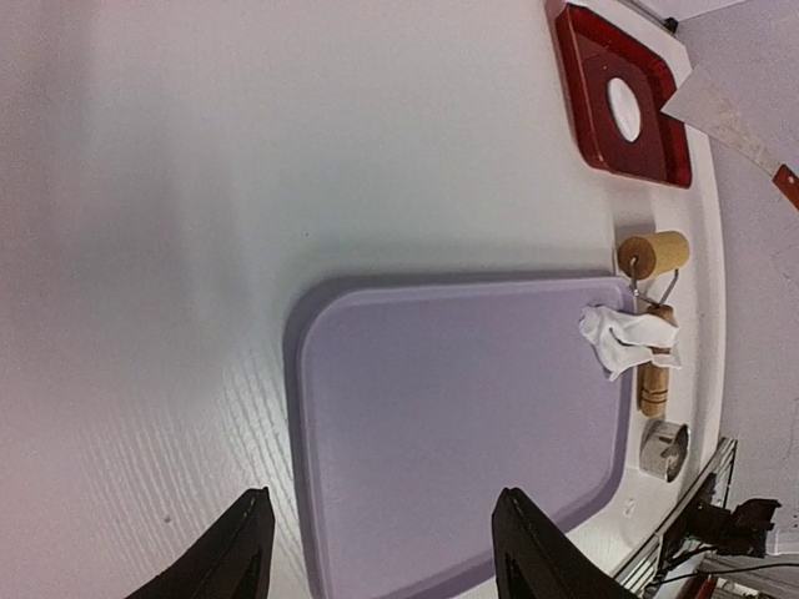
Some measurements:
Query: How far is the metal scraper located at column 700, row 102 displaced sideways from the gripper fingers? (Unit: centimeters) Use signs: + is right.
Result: +28.6
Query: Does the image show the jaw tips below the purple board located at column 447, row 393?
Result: Yes
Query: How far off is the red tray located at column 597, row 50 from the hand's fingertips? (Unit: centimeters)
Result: 43.7
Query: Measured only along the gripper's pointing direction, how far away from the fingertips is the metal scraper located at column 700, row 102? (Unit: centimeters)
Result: 27.7
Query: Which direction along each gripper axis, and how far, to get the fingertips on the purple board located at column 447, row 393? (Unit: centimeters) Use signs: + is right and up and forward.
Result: [+3.4, -7.6, +13.7]
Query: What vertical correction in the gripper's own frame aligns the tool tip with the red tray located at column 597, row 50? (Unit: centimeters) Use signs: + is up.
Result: +15.7
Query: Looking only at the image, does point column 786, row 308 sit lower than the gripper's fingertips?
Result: No
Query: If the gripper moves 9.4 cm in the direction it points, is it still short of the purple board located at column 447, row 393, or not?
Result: Yes
